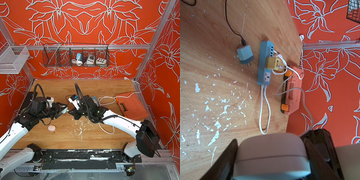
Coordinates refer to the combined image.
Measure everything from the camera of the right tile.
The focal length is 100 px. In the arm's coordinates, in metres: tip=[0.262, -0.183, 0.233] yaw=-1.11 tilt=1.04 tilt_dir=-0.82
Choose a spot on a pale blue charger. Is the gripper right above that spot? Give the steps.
Pale blue charger: pixel (245, 55)
Where the gripper would land: (180, 101)
Error right in the picture ~ 0.158 m
Error up in the picture ~ 0.090 m
Picture right, in the arm's axes = (cos(yaw), sin(yaw)) = (cos(-1.11), sin(-1.11)) = (0.445, -0.896)
Picture up, in the arm's axes = (-sin(yaw), cos(yaw)) = (0.896, 0.445)
Move = error right * picture right + error up * picture up = 0.158 * (0.445, -0.896) + 0.090 * (0.896, 0.445) = (0.151, -0.102) m
New position = tip + move = (0.262, -0.183) + (0.151, -0.102) = (0.413, -0.285) m
Length of the move = sqrt(0.151**2 + (-0.102)**2) = 0.182 m
Lined up (within 0.02 m)? 0.182 >= 0.02, so no
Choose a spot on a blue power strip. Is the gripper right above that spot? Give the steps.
Blue power strip: pixel (263, 63)
Where the gripper would land: (180, 101)
Error right in the picture ~ 0.250 m
Error up in the picture ~ 0.068 m
Picture right, in the arm's axes = (cos(yaw), sin(yaw)) = (cos(-1.11), sin(-1.11)) = (0.445, -0.896)
Picture up, in the arm's axes = (-sin(yaw), cos(yaw)) = (0.896, 0.445)
Move = error right * picture right + error up * picture up = 0.250 * (0.445, -0.896) + 0.068 * (0.896, 0.445) = (0.172, -0.194) m
New position = tip + move = (0.262, -0.183) + (0.172, -0.194) = (0.434, -0.377) m
Length of the move = sqrt(0.172**2 + (-0.194)**2) = 0.259 m
Lined up (within 0.02 m)? 0.259 >= 0.02, so no
